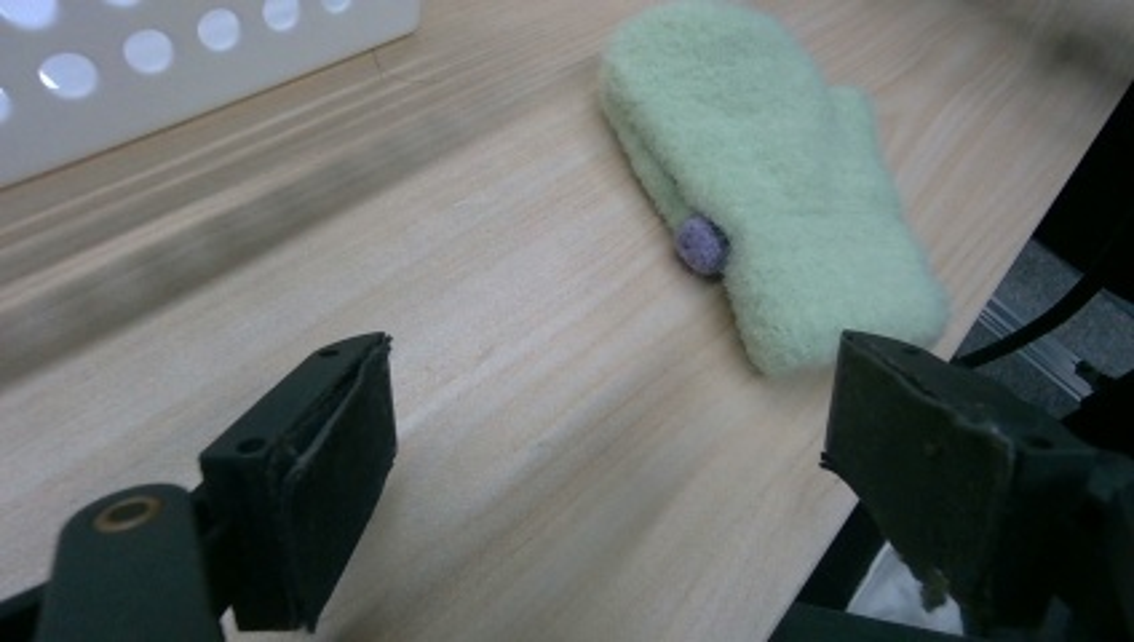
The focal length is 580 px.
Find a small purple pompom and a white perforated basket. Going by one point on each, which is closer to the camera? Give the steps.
Small purple pompom: at (702, 244), depth ≈ 14.6 cm
White perforated basket: at (116, 65), depth ≈ 11.6 cm
Compare the depths: 11.6 < 14.6
Closer: white perforated basket
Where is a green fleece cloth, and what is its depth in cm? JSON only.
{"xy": [750, 140], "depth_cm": 15.6}
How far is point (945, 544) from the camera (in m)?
0.07
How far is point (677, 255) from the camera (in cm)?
15.6
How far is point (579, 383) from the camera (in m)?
0.13
